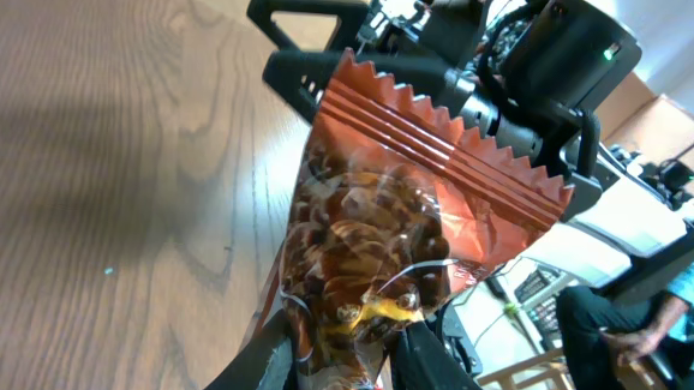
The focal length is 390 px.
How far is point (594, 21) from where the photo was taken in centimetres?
22.6

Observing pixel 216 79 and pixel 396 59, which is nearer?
pixel 396 59

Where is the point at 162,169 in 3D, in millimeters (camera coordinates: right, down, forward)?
(-162, -22, 340)

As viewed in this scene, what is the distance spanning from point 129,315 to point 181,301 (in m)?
0.04

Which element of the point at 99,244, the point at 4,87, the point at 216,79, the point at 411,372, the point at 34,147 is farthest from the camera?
the point at 216,79

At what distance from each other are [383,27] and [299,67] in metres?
0.11

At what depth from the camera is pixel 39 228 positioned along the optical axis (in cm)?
23.8

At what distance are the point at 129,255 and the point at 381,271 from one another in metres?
0.25

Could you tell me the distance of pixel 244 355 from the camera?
0.228 feet

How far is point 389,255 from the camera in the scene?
7.3 centimetres

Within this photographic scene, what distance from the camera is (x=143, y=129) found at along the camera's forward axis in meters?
0.36

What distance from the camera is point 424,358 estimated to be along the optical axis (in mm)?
68

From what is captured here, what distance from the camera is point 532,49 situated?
0.25 metres

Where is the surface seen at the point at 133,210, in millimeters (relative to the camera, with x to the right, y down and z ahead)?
(-161, 12, 291)

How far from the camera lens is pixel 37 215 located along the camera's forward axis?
24.4 cm

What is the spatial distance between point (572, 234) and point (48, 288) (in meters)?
0.44

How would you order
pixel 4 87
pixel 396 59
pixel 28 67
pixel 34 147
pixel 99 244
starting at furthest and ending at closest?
pixel 28 67, pixel 4 87, pixel 34 147, pixel 99 244, pixel 396 59

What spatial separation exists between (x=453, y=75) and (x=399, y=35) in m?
0.07

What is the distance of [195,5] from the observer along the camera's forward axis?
26.18 inches

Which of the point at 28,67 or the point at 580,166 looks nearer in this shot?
the point at 580,166

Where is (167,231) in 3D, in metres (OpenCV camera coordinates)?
(-0.138, 0.028, 0.298)

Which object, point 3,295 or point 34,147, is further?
point 34,147
